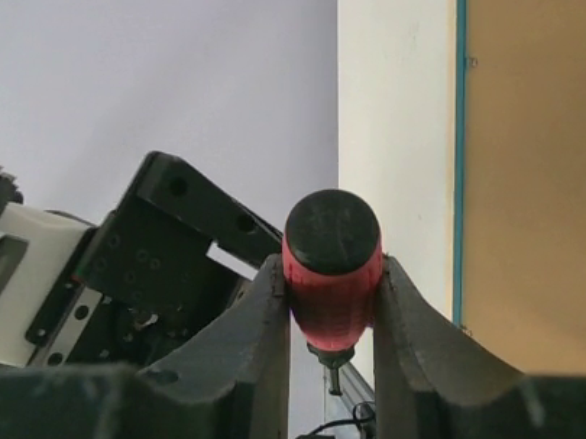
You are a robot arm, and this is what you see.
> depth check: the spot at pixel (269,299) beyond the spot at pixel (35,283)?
No.
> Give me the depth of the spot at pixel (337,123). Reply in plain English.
Roughly 37.2 inches from the viewpoint.
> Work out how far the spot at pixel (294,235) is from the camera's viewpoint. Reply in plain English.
The spot at pixel (294,235) sits about 4.6 inches away.
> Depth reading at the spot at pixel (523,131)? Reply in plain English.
About 16.2 inches from the camera.
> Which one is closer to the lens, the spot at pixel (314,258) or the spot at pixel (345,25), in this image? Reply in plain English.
The spot at pixel (314,258), by the look of it.
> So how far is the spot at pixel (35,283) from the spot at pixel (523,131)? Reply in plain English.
Around 13.4 inches.
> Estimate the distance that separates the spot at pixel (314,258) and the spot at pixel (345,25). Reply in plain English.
approx 30.1 inches
